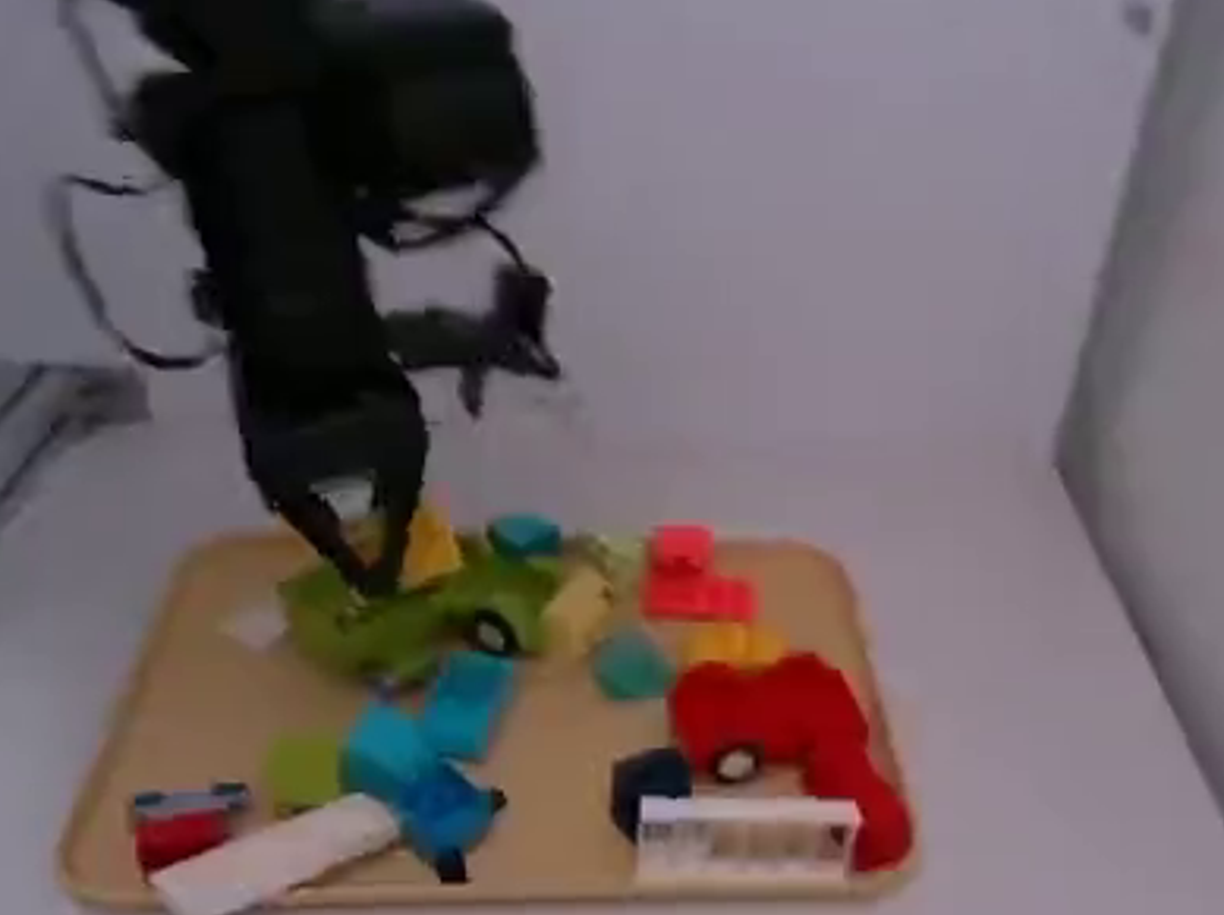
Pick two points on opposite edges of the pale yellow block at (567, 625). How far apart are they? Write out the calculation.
Real span ≈ 5.1 cm
Endpoints: (548, 655), (601, 576)
Span in the image = √((601 − 548)² + (655 − 576)²) = 95 px
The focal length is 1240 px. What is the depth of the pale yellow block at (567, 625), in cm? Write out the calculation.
Depth = focal length × real span / span in the image = 1240 × 5.1 / 95 = 66.6 cm
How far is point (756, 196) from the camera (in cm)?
76.6
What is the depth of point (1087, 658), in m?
0.725
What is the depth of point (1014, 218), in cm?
78.9
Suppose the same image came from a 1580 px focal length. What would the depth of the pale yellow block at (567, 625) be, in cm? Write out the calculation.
Depth = focal length × real span / span in the image = 1580 × 5.1 / 95 = 84.8 cm
